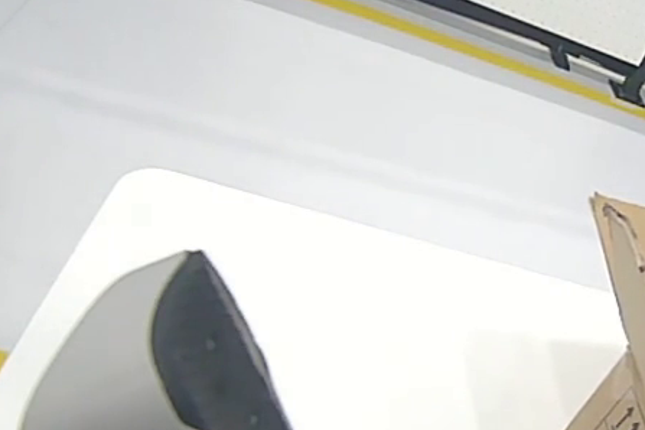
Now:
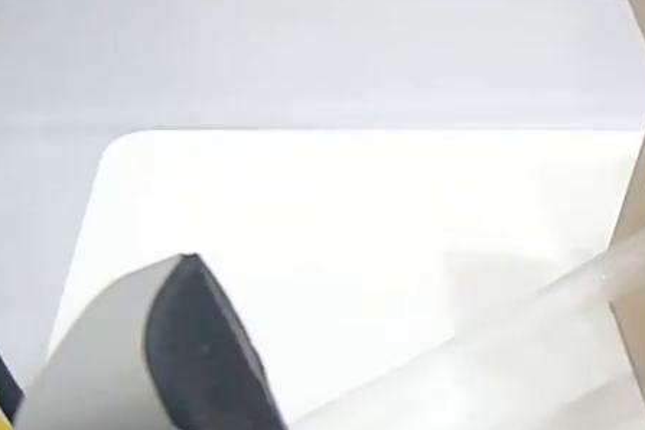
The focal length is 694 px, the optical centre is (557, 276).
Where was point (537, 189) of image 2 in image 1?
[506, 323]
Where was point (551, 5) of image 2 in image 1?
[576, 124]
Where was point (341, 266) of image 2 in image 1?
[307, 348]
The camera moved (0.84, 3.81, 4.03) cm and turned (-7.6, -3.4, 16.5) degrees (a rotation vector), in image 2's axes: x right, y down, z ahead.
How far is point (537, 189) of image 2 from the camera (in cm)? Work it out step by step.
Same point in image 1: (506, 323)
Lens distortion: small
With the camera's turn undone = (506, 323) rotated by (7.6, 3.4, -16.5) degrees = (549, 239)
Disparity in y = 239 - 189 = 50 px
Pixels from centre = 239 - 276 = -37 px
Depth = (focal length · move down - pixels from centre · move ahead) / disparity = (694 · 3.81 - (-37) · 4.03) / 50 = (2644.14 - (-149.11)) / 50 = 2793.25 / 50 = 55.9 cm
